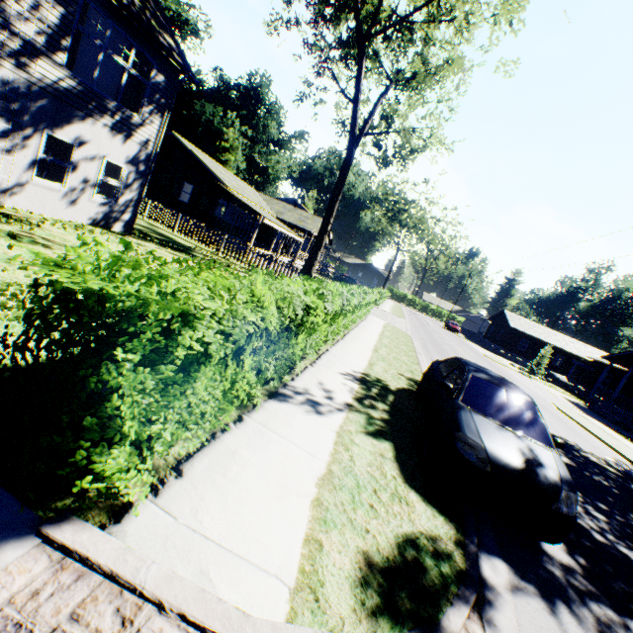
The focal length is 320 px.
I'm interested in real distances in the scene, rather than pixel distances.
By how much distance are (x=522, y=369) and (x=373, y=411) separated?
36.7 meters

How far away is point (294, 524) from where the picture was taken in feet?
9.41

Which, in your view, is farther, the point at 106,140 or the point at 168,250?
the point at 168,250

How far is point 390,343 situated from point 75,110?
14142mm

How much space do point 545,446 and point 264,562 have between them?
15.9 ft

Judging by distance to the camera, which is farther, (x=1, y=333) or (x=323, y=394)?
(x=323, y=394)

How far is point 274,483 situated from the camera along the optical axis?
3252mm

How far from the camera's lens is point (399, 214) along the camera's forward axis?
56.4m

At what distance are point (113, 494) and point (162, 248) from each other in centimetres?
1318

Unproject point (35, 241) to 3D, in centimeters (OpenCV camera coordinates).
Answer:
(-670, -178, 754)

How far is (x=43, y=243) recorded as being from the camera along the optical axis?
7.64m

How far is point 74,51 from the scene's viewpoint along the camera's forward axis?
9547mm

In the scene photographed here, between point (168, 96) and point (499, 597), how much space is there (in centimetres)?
1674

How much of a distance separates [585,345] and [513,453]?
2288 inches

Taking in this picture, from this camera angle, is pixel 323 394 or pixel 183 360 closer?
pixel 183 360

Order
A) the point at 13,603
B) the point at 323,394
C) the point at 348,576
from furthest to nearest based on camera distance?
the point at 323,394
the point at 348,576
the point at 13,603

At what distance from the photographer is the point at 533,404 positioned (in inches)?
231

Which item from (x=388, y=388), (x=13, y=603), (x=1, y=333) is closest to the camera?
(x=13, y=603)

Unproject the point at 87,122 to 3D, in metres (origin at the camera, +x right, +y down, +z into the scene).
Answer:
(-7.48, -6.35, 10.34)

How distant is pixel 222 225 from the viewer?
2622 cm

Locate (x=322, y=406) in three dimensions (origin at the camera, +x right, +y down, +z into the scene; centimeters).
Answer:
(11, 154, 545)

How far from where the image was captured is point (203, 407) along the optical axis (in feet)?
9.38

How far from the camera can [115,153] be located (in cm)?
1162
